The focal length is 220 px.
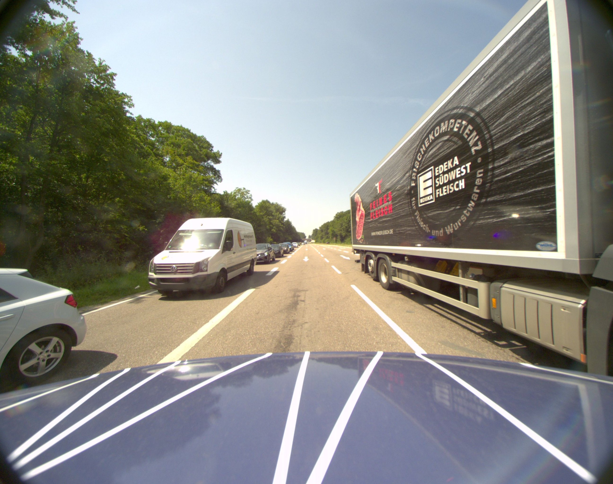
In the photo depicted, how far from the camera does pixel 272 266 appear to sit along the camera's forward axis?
14.9m

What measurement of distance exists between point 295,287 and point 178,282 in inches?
147

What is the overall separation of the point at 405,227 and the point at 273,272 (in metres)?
8.42

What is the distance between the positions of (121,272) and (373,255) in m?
10.6

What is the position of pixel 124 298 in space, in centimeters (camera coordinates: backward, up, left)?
(-700, -174, 595)

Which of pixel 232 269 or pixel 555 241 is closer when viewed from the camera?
pixel 555 241

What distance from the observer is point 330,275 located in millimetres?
10386

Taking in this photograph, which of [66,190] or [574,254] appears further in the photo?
[66,190]

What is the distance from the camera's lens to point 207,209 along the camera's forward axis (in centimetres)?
3251

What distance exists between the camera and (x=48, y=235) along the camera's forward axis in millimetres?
11399

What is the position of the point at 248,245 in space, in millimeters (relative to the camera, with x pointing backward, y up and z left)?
(-10125, -69, 2788)

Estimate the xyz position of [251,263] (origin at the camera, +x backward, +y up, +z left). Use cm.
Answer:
(-1081, -98, 282)

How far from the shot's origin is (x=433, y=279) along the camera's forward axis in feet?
15.7

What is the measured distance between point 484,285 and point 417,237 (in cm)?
133

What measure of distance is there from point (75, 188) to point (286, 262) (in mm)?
15087

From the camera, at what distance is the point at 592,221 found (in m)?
1.78

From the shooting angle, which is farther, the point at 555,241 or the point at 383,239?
the point at 383,239

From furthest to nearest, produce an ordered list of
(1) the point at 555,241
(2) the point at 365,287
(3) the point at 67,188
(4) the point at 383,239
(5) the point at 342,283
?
(3) the point at 67,188
(5) the point at 342,283
(2) the point at 365,287
(4) the point at 383,239
(1) the point at 555,241

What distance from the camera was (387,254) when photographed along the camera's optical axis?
5957 mm

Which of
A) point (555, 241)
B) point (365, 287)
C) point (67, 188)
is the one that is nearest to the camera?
point (555, 241)

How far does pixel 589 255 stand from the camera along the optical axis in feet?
5.88

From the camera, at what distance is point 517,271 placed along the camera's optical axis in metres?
2.31

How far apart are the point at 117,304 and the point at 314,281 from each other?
654 cm
